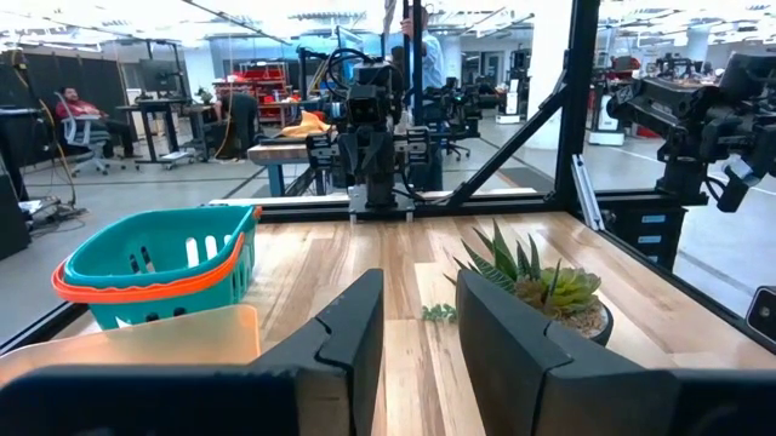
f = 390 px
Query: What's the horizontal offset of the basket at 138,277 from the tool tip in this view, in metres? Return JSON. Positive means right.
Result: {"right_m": -0.241}
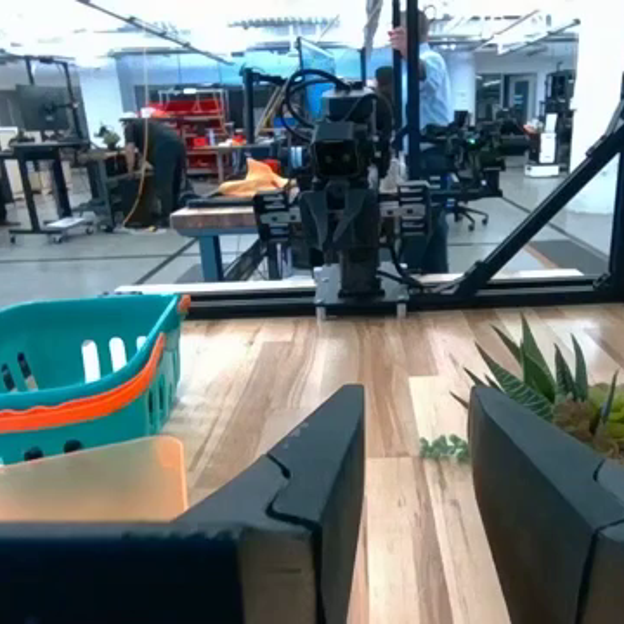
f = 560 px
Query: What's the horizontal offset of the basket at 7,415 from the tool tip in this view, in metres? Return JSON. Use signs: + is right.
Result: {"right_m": -0.242}
